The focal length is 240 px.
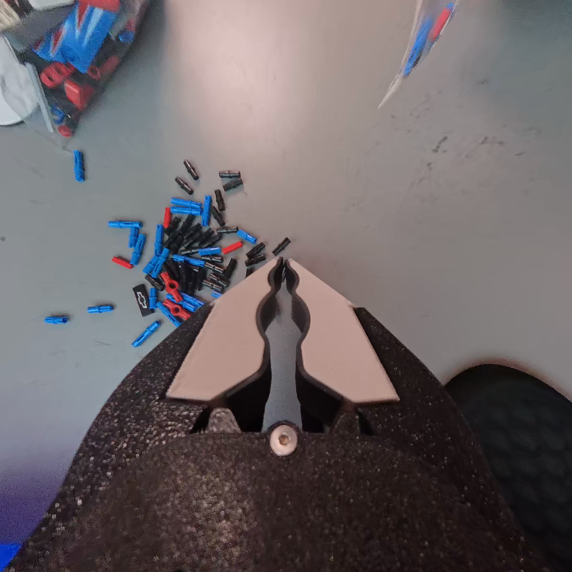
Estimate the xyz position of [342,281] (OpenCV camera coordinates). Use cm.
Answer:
(4.3, -0.4, 18.3)

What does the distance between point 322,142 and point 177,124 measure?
0.119 metres

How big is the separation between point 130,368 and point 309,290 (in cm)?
16.0

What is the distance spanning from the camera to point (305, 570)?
0.036 meters

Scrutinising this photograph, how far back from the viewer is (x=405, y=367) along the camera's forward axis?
73 mm

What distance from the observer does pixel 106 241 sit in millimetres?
189

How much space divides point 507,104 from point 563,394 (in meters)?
0.223

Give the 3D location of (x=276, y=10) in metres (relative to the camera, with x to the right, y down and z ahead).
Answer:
(-0.008, -0.230, 0.200)

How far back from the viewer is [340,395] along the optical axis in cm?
6.5

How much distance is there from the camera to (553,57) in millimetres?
191

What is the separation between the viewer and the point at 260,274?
0.118 metres

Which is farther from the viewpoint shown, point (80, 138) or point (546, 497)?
point (80, 138)

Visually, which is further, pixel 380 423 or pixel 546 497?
pixel 546 497

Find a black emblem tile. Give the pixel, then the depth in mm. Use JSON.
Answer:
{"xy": [143, 299], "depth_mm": 181}

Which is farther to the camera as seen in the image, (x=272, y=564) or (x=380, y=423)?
(x=380, y=423)

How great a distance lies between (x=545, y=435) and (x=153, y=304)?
0.906 ft

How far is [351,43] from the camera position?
0.197 metres

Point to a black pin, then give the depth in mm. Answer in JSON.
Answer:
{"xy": [282, 245], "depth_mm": 182}

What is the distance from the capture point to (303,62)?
197mm
